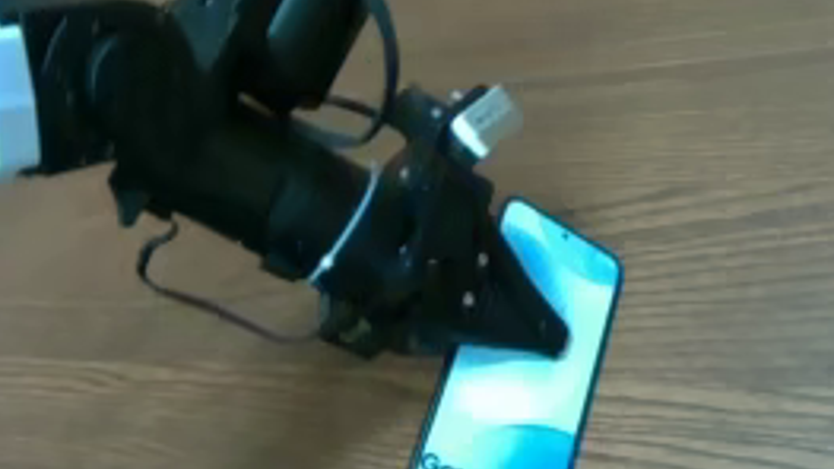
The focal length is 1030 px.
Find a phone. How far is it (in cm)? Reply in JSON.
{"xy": [505, 423], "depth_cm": 47.3}
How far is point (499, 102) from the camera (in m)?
0.498
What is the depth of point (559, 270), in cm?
51.7
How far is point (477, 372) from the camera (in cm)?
47.7
